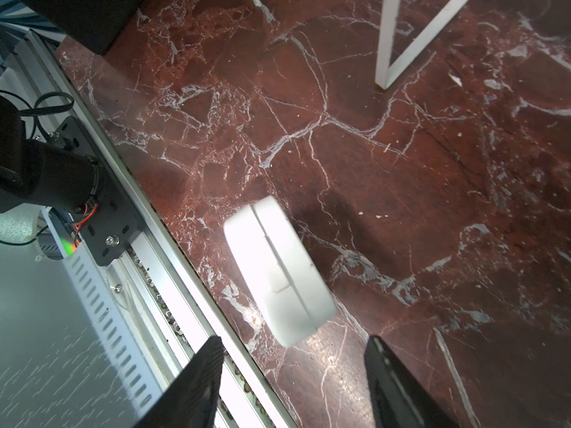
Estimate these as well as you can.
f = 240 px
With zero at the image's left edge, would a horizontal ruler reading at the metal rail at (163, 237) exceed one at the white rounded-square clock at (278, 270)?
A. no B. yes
A.
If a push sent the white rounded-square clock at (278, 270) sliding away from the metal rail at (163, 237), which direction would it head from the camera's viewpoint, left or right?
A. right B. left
A.
